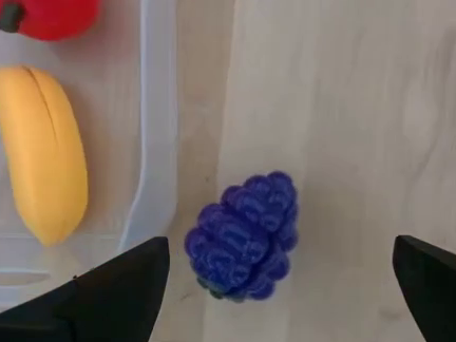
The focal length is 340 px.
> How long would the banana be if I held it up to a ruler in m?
0.089 m.
